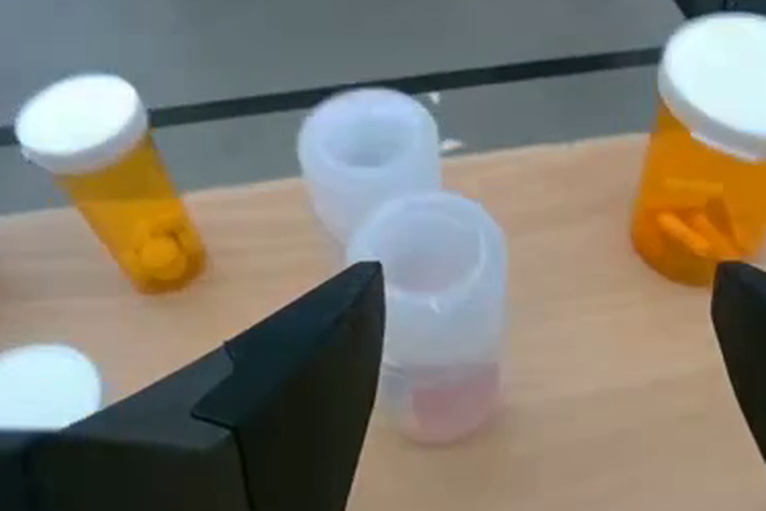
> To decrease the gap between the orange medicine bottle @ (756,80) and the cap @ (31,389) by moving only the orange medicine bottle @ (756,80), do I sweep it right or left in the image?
Left
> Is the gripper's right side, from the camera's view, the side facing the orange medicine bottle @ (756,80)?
Yes
